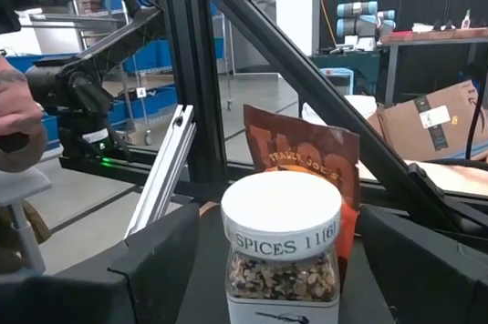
| the white lid at x=282, y=246_width | 0.040 meters. |
| the white lid at x=282, y=246 distance from lens | 0.094 meters. |
| depth reading for the red-orange sachet at x=306, y=152 | 0.156 meters. |
